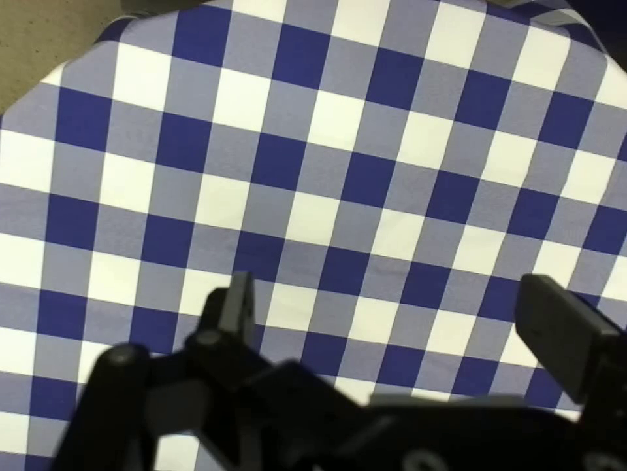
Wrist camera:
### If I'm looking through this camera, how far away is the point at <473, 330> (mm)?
495 mm.

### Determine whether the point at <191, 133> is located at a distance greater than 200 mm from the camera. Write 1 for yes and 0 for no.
1

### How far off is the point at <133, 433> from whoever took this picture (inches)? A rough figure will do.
3 in.

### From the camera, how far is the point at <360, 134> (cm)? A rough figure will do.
43 cm.

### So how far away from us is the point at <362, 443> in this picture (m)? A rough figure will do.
0.08 m.

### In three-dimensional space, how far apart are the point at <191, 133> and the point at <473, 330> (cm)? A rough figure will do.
34 cm.

